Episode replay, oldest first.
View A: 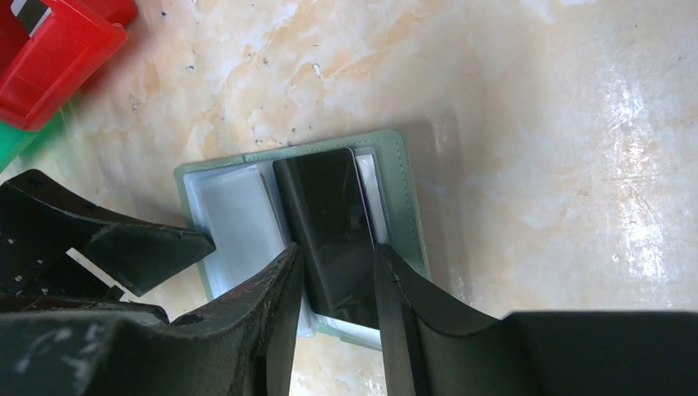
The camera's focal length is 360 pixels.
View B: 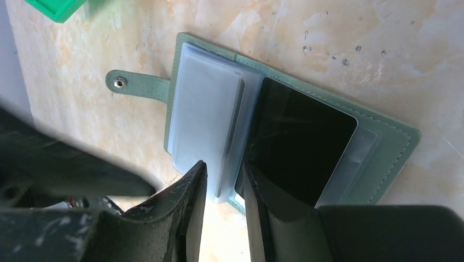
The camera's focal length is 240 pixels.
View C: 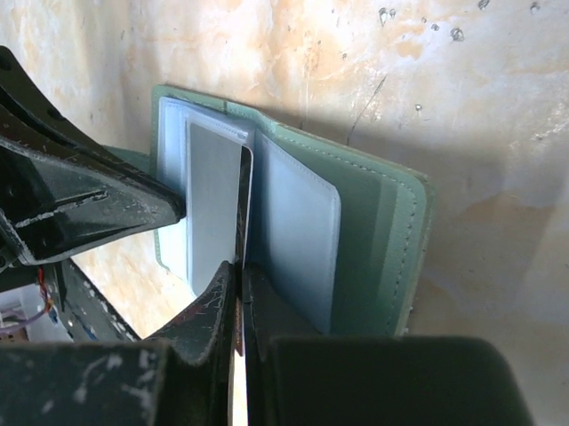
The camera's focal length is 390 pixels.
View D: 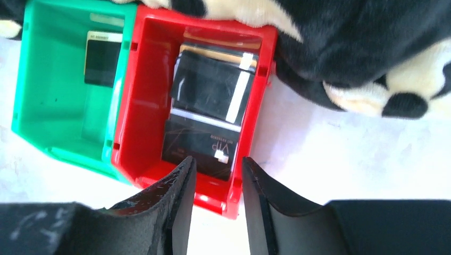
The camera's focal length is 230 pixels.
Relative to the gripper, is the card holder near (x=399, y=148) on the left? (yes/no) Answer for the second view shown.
No.
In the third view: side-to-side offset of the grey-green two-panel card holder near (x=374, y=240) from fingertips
Right: 0.038 m.
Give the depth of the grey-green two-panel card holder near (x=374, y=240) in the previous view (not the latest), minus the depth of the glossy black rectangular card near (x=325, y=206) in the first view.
-0.057 m.
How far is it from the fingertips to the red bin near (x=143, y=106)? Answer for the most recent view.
0.110 m.
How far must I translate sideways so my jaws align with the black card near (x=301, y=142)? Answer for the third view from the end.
Right: 0.041 m.
